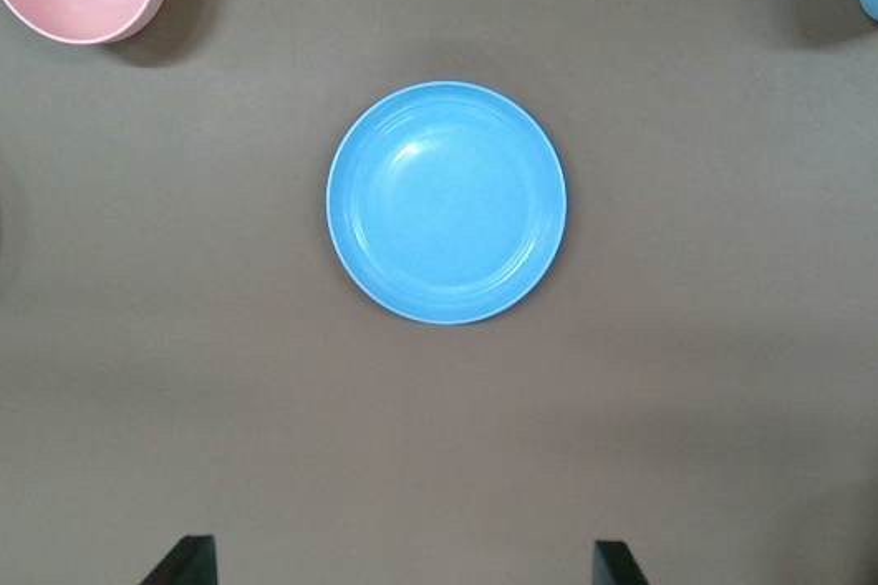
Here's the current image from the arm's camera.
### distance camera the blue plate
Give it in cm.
54.5

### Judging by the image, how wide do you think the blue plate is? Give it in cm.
19.9

